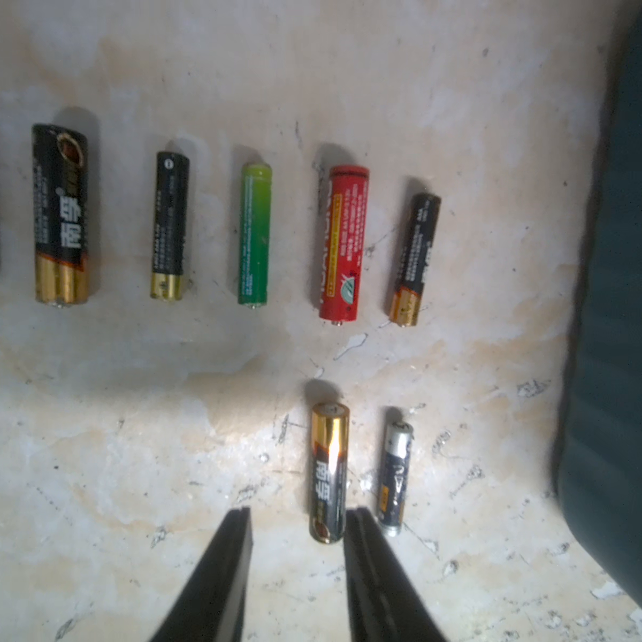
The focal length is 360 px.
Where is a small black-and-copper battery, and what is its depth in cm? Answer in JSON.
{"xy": [328, 413], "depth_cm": 13.1}
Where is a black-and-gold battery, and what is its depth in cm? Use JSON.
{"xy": [425, 204], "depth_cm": 12.1}
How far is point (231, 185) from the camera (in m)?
0.122
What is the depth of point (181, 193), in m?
0.113
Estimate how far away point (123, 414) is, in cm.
13.0
